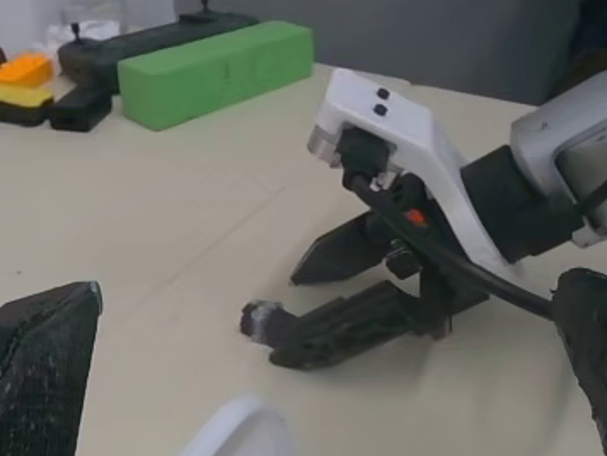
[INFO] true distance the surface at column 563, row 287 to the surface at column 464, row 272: 0.168 m.
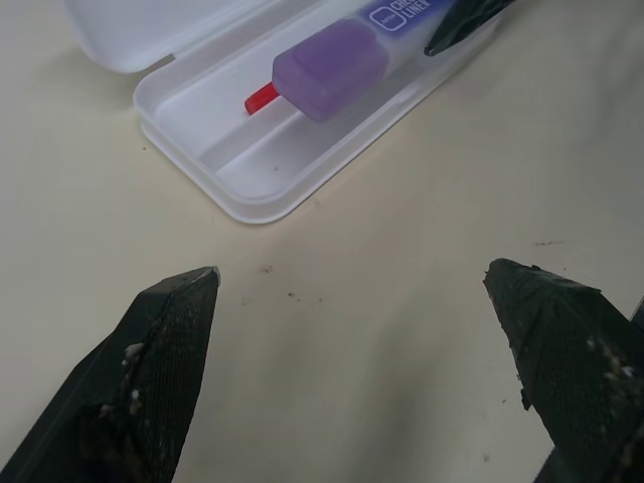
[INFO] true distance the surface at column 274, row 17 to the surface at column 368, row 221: 0.127 m.
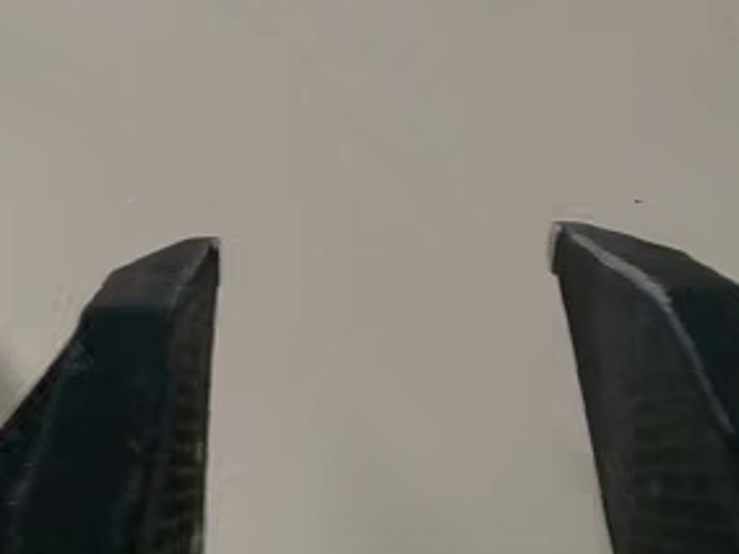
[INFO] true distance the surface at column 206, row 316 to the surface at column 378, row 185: 0.183 m.
